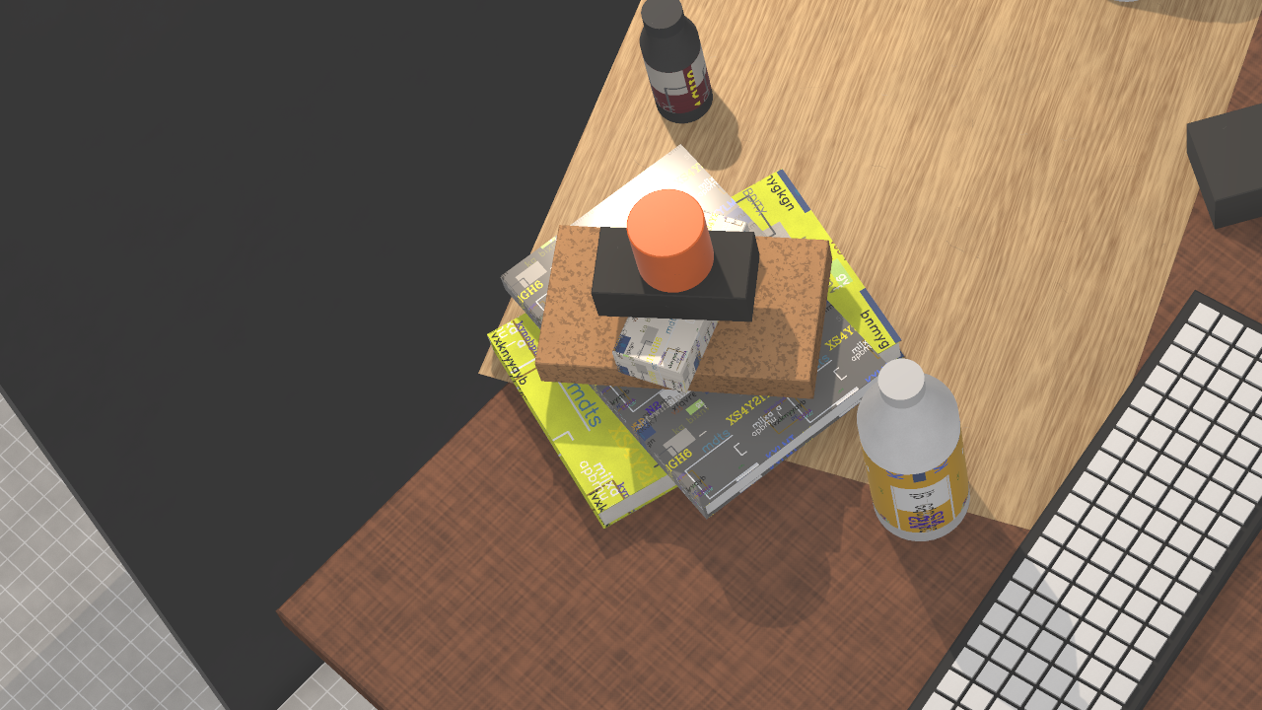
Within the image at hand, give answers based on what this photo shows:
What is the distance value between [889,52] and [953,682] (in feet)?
1.676

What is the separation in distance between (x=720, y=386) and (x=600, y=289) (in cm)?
11.6

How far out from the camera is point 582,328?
2.318m

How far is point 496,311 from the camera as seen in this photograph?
299.8 cm

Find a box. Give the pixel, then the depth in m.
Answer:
[695, 303], 2.248 m

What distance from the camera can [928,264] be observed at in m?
2.385

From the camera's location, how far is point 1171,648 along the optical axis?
7.254ft

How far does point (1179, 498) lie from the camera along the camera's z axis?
2.256m

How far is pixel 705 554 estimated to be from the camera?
2.308 m

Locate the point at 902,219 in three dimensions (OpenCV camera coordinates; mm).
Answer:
(197, -98, 2405)

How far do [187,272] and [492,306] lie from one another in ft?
1.513

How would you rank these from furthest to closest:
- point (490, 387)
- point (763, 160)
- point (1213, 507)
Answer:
point (490, 387) → point (763, 160) → point (1213, 507)

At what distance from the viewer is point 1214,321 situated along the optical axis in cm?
231.4

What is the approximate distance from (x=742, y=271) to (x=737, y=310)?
0.027 m

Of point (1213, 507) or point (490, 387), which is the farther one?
point (490, 387)

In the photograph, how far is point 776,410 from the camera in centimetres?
229.9

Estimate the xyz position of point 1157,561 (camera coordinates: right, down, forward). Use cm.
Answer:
(35.5, 13.9, 223.7)
